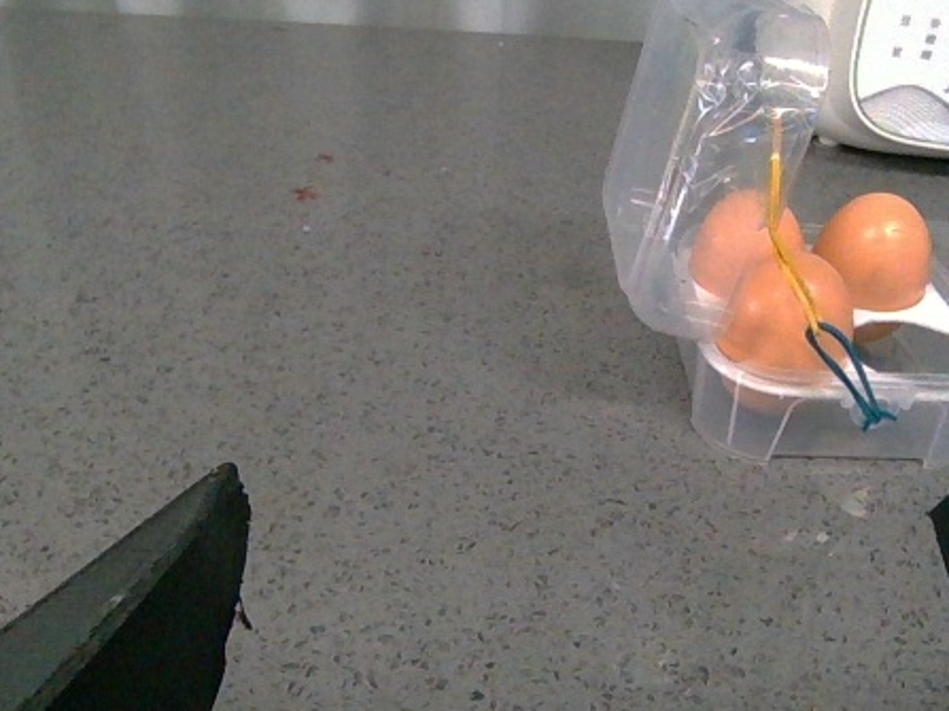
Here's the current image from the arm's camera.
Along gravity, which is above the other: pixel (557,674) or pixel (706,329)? Pixel (706,329)
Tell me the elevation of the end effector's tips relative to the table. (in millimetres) Around 106 mm
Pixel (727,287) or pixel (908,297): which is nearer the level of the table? Pixel (908,297)
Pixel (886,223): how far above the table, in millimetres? Around 56 mm
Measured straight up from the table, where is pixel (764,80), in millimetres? Around 122 mm
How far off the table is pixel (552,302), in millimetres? Around 0 mm
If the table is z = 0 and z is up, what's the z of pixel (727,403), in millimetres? Around 19 mm
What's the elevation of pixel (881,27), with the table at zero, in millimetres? Around 84 mm
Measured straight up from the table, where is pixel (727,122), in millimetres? Around 111 mm
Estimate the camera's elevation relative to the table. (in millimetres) Around 176 mm
